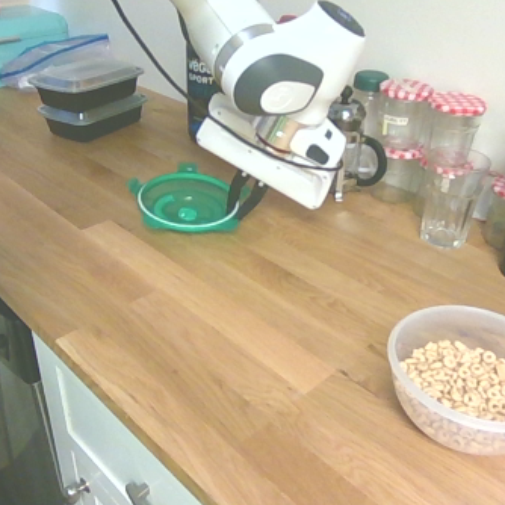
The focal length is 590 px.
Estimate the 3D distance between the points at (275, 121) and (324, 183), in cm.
10.9
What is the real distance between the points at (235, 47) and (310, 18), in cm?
9.2
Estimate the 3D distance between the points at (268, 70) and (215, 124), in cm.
19.3
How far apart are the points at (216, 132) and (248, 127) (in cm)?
4.9
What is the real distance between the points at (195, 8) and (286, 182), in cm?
26.0
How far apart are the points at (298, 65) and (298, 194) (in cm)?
21.9
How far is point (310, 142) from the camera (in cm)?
74.4
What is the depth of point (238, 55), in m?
0.63
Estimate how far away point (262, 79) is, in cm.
62.5
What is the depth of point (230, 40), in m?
0.64
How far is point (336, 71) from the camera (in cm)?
68.3
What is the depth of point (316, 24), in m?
0.65
